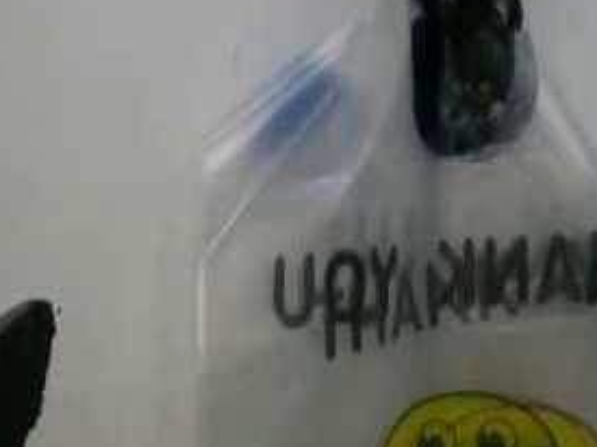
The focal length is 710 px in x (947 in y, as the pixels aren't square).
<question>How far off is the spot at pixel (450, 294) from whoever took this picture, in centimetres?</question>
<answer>about 42.2 centimetres</answer>
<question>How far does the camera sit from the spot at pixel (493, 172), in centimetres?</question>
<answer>about 41.6 centimetres</answer>
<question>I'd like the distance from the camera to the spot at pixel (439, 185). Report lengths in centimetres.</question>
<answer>about 42.1 centimetres</answer>
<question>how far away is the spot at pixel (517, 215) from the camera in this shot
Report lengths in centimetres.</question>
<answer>about 41.4 centimetres</answer>
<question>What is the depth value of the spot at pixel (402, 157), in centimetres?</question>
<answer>about 40.8 centimetres</answer>
